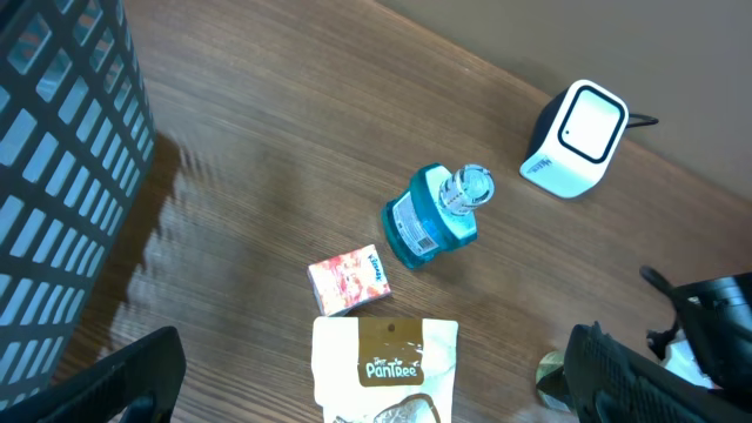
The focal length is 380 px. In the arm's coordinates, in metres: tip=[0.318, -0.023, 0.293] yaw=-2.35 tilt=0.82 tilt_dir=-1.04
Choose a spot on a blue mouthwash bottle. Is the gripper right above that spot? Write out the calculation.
Blue mouthwash bottle: pixel (427, 216)
Where the gripper would land: (293, 342)
Error right in the image ≈ 0.095 m
Error up in the image ≈ 0.102 m
Image right, in the arm's axes = (cos(yaw), sin(yaw)) = (cos(-2.35), sin(-2.35)) = (-0.703, -0.711)
Image up, in the arm's axes = (-sin(yaw), cos(yaw)) = (0.711, -0.703)
Move = error right × image right + error up × image up = 0.095 × (-0.703, -0.711) + 0.102 × (0.711, -0.703) = (0.006, -0.139) m
New position = tip + move = (0.318, -0.023) + (0.006, -0.139) = (0.324, -0.162) m
Distance to move = √(0.006² + (-0.139)²) = 0.139 m
Lined up (within 0.02 m)? 0.139 ≥ 0.02, so no
